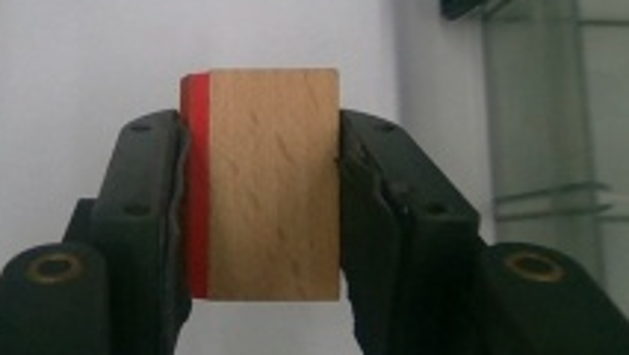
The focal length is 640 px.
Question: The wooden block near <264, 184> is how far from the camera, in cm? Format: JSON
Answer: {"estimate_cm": 8.4}

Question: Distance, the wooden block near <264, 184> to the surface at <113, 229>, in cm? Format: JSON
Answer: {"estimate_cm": 2.5}

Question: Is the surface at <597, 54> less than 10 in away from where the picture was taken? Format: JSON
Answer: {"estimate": true}

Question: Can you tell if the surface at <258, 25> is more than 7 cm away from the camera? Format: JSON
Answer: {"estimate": true}

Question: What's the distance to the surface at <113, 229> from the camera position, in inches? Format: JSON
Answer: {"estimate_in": 2.5}

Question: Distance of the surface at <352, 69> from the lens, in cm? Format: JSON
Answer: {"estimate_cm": 15.8}

